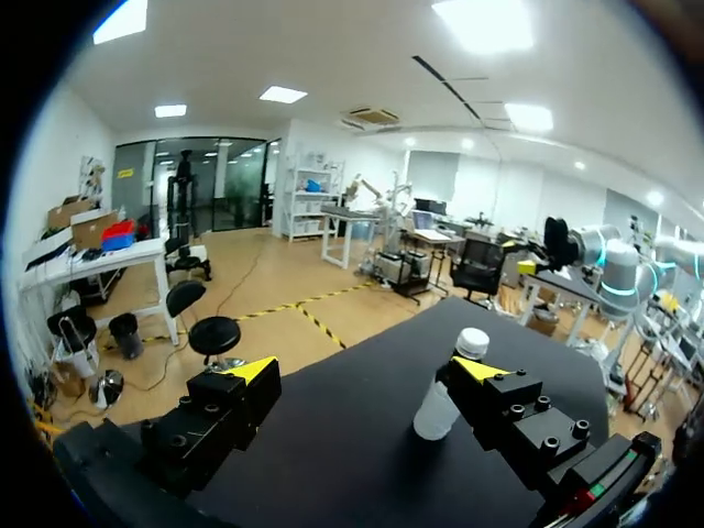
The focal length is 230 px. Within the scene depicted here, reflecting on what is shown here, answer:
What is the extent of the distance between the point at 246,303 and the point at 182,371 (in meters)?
1.025

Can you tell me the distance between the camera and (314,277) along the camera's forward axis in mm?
2850

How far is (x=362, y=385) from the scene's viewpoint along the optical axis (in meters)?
0.422

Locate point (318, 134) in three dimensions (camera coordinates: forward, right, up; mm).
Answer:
(3990, -811, 2692)

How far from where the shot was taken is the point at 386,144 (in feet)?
16.254

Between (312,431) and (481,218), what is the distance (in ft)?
15.518

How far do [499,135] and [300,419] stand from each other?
3980 millimetres

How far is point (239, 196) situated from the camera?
437.0cm

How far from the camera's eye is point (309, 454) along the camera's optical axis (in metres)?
0.260

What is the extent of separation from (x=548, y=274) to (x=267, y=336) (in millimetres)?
2299

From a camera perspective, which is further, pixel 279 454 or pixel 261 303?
pixel 261 303

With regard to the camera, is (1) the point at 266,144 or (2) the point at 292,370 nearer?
(2) the point at 292,370

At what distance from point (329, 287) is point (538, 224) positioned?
3782mm

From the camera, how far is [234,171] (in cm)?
409.5

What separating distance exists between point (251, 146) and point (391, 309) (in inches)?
173.85

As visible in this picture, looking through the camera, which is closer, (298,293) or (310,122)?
(298,293)

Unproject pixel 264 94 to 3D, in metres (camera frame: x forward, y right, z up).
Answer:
(2.340, -1.318, 2.459)

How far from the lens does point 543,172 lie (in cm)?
294.8

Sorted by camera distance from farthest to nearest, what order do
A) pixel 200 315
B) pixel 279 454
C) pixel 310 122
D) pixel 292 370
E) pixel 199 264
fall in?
1. pixel 310 122
2. pixel 199 264
3. pixel 200 315
4. pixel 292 370
5. pixel 279 454

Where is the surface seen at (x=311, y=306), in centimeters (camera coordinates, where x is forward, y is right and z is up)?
(218.3, -45.6, -33.6)

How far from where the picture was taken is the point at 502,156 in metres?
3.544

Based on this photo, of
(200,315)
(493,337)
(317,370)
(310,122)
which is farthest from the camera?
(310,122)

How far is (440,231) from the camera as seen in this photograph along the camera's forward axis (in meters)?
2.897
